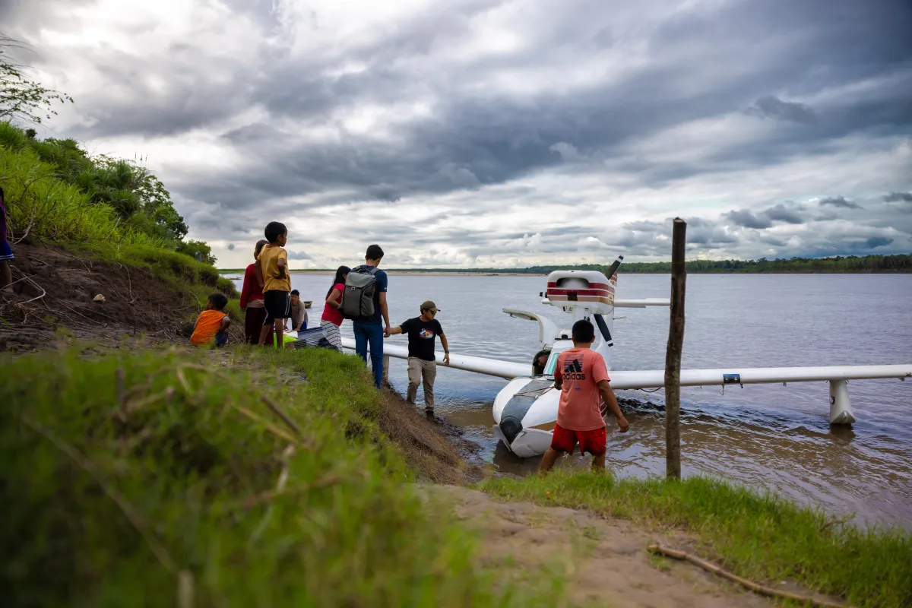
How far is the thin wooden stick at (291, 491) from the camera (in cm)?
178.1
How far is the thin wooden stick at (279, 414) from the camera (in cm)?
227.3
